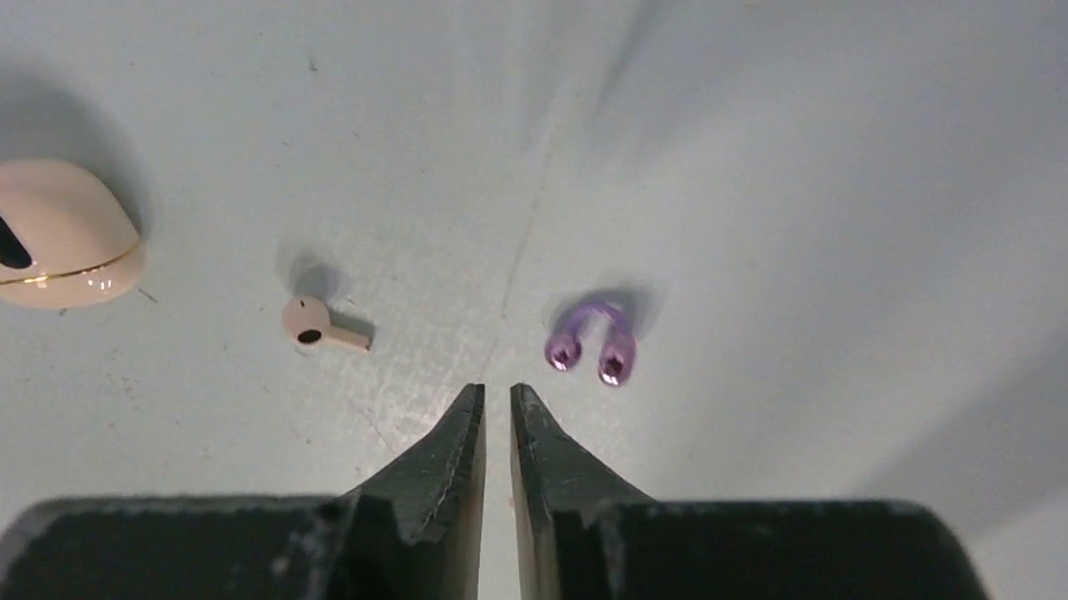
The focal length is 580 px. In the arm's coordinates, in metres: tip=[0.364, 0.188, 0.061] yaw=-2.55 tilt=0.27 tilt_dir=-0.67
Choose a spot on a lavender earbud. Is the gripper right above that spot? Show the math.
Lavender earbud: pixel (564, 345)
Where the gripper would land: (511, 293)
Error right in the picture ≈ 0.019 m
Error up in the picture ≈ -0.017 m
Picture right, in the arm's axes = (cos(yaw), sin(yaw)) = (cos(-2.55), sin(-2.55)) = (-0.830, -0.558)
Picture up, in the arm's axes = (-sin(yaw), cos(yaw)) = (0.558, -0.830)
Move = error right × picture right + error up × picture up = 0.019 × (-0.830, -0.558) + (-0.017) × (0.558, -0.830) = (-0.025, 0.004) m
New position = tip + move = (0.364, 0.188) + (-0.025, 0.004) = (0.339, 0.192) m
Length of the move = √((-0.025)² + 0.004²) = 0.025 m
Lined up (within 0.02 m)? 0.025 ≥ 0.02, so no
